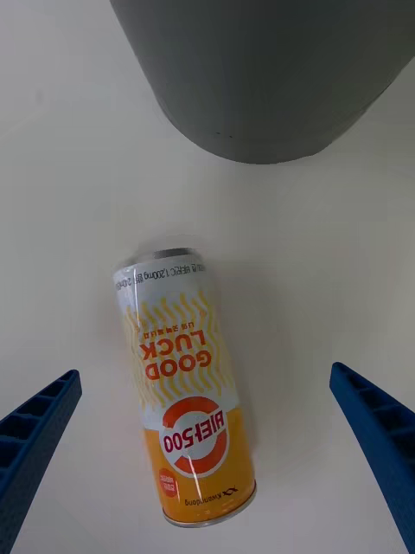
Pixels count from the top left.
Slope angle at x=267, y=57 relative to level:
84°
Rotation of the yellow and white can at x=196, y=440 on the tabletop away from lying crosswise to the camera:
78°
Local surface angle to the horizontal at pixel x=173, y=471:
28°
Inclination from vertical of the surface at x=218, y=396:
49°
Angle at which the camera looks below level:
83°
